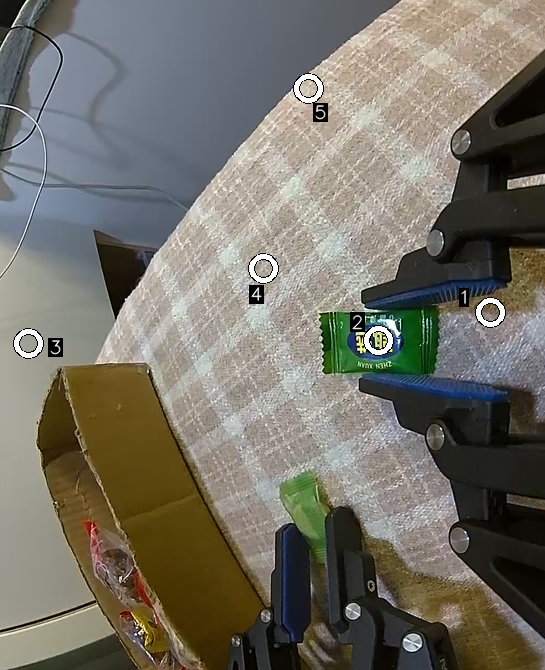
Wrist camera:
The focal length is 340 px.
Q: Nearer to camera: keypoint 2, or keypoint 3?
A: keypoint 2
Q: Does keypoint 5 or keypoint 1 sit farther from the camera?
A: keypoint 5
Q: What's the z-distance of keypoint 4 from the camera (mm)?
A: 162
